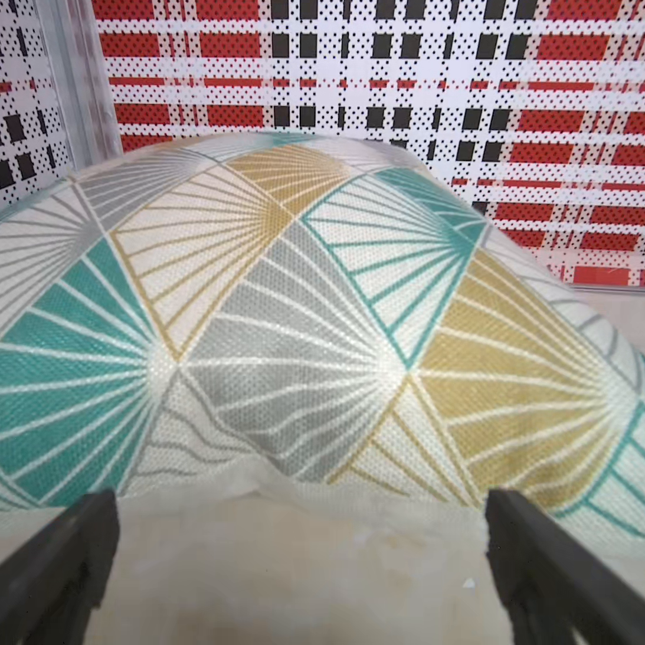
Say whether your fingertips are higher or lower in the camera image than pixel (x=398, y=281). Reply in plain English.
In the camera image, the fingertips appear lower than pixel (x=398, y=281).

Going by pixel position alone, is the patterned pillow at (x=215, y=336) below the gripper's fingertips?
No.

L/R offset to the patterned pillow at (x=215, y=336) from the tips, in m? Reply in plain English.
Taken left-right from the claw, the patterned pillow at (x=215, y=336) is located 0.028 metres left.

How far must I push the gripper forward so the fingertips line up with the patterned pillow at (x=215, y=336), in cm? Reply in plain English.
Along where the gripper points, the separation between its tips and the patterned pillow at (x=215, y=336) is 5.4 centimetres.

